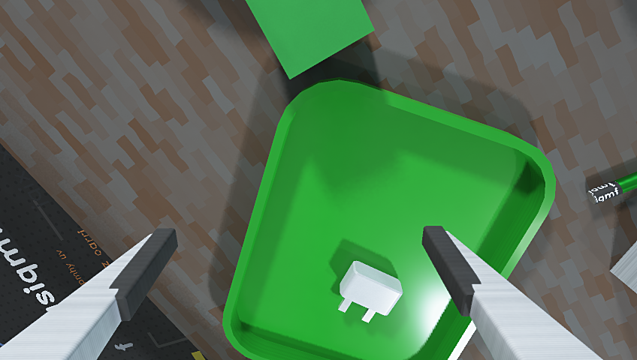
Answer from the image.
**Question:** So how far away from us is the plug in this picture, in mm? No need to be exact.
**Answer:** 280

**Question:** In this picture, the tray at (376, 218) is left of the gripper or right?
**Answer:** right

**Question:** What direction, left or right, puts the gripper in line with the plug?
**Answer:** right

